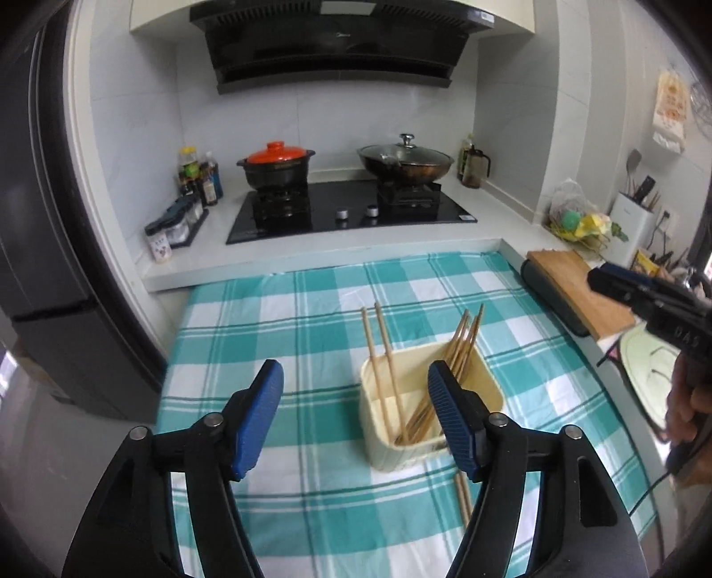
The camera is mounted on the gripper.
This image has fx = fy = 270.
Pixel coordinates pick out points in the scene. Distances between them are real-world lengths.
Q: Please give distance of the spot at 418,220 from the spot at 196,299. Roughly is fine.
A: They're about 25 inches apart.
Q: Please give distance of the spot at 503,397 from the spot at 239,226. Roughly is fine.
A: They're about 30 inches apart.
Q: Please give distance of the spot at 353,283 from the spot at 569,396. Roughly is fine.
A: They're about 21 inches apart.
